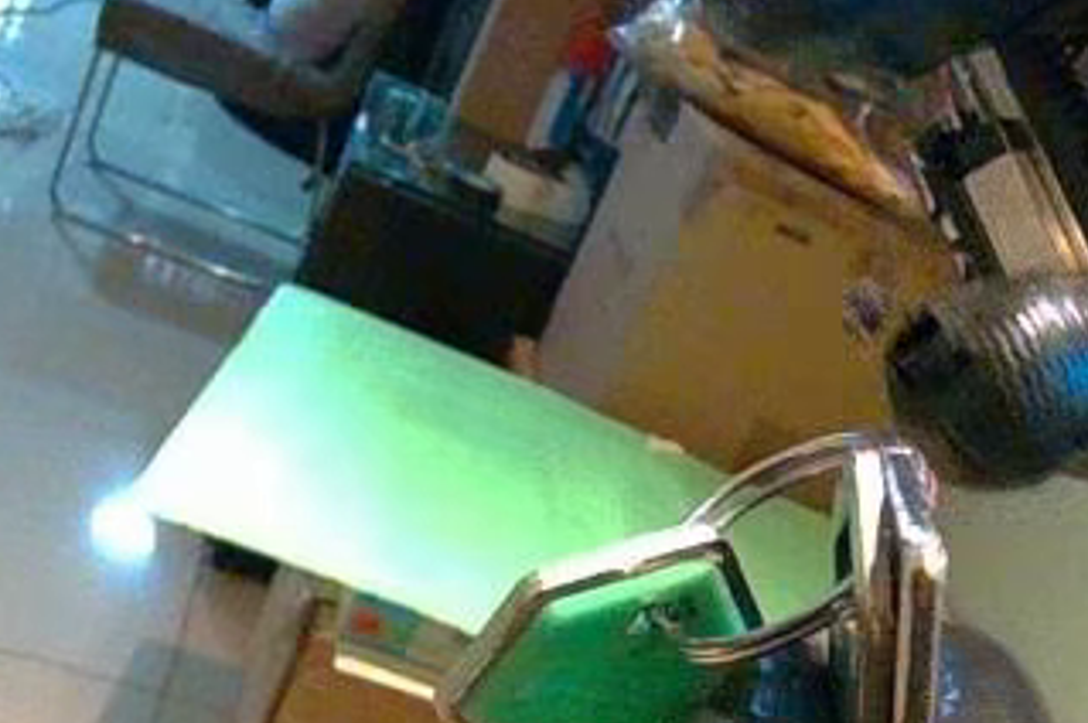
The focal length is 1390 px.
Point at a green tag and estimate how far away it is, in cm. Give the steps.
Position in the image: (578, 663)
Opposite edges: (444, 701), (753, 604)
Size in pixels = sqrt((753 - 444)^2 + (701 - 604)^2) = 324 px
True size ≈ 2.5 cm
Depth = focal length * true size / size in pixels = 1390 * 2.5 / 324 = 10.7 cm
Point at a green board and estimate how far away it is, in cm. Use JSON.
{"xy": [400, 472], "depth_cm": 88.7}
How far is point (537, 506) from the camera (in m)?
0.942
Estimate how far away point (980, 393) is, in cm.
11.2
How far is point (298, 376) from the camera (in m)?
0.926
